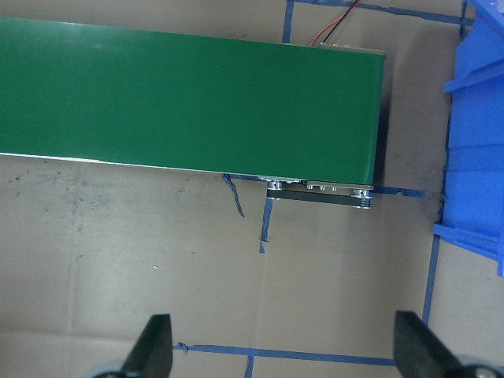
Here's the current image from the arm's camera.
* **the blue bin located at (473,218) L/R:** right
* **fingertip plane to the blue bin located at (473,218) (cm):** 27.2
